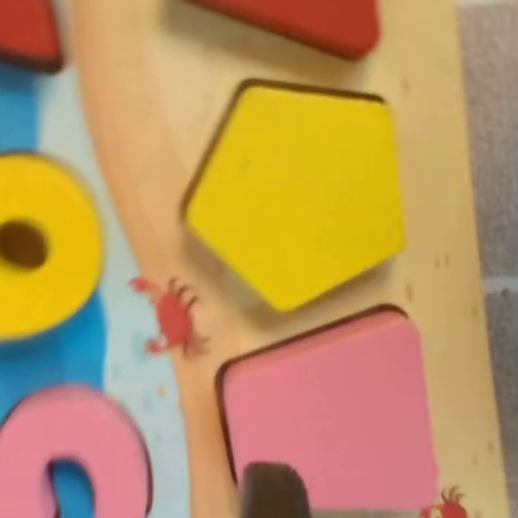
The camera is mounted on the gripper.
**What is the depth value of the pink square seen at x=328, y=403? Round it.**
I'd say 14 cm.

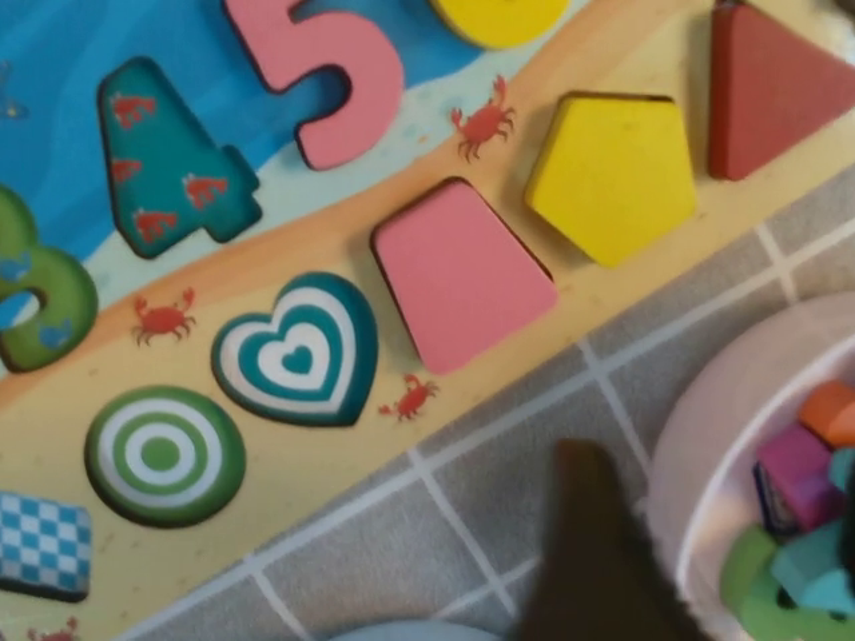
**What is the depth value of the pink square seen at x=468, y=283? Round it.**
I'd say 17 cm.

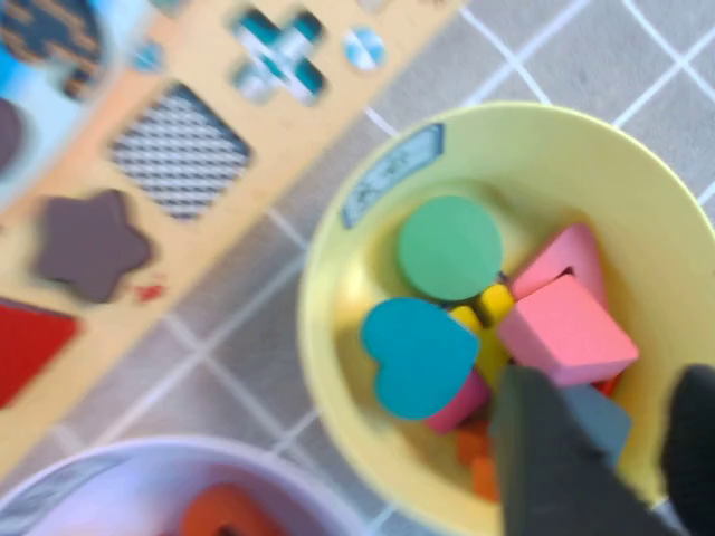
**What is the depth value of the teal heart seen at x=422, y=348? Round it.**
I'd say 19 cm.

